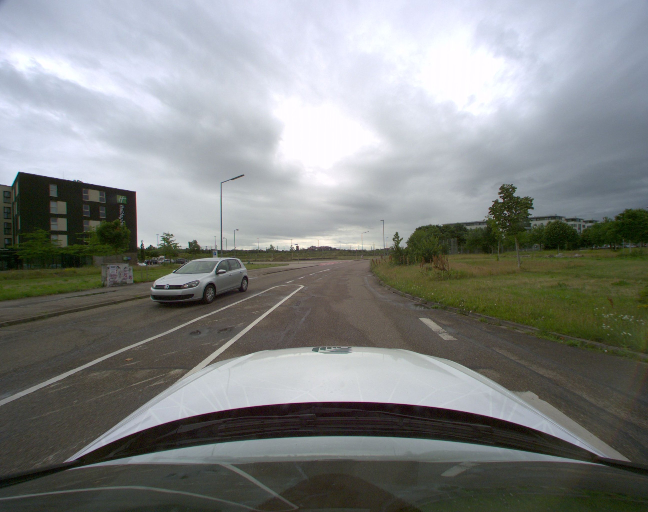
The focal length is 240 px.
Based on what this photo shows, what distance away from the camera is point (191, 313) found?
20.8 ft

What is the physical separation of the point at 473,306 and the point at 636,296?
2962 millimetres

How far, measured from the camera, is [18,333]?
184 inches

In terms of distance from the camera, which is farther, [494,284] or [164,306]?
[494,284]

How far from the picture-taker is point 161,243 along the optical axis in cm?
3896

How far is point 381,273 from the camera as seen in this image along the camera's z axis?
1561cm

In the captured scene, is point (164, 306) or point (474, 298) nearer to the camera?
point (474, 298)

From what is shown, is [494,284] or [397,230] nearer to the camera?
[494,284]

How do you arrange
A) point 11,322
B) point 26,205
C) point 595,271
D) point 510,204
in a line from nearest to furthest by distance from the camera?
1. point 11,322
2. point 595,271
3. point 510,204
4. point 26,205

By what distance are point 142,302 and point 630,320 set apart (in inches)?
474

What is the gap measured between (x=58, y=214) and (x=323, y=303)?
61250mm

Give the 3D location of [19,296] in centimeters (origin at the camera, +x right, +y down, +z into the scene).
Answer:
(-1115, 150, 874)

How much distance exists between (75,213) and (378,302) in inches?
2466

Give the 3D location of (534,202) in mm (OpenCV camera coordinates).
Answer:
(12856, -3195, 15136)

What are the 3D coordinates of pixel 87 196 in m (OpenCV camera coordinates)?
(-46.68, -11.11, 47.01)

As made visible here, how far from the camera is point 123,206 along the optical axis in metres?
51.5

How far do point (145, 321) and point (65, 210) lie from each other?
59497 mm

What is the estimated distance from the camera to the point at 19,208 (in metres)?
41.7

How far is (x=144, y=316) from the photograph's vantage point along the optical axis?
6.00 m

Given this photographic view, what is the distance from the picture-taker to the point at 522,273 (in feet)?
41.6

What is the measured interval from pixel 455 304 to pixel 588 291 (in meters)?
3.94

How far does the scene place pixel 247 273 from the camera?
10.6 m

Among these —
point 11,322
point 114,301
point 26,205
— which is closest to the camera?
point 11,322
